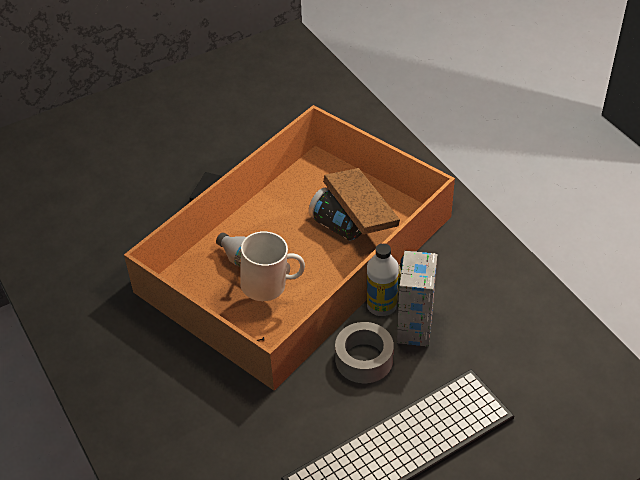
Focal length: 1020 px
Operator: In this picture, how far from the camera is the point at column 312, row 365, in feet? Digits only.
Robot: 6.6
Operator: I want to know how far the box at column 361, row 201 is from the camera. Report lengths in feet. Digits only.
Robot: 7.2
Operator: camera to the point at column 269, row 260 longer than camera to the point at column 410, row 111? Answer yes or no.
Robot: no
Operator: is the point at column 226, row 221 nearer to camera compared to the keyboard at column 414, row 435
Answer yes or no.
Robot: no
Operator: the depth at the bottle at column 382, row 282, in feet? Digits only.
Robot: 6.6
Operator: What's the camera depth reading for the point at column 321, row 139, in feet? Digits only.
Robot: 8.0
Operator: which is deeper the point at column 231, row 192 or the point at column 314, row 467
Robot: point at column 231, row 192
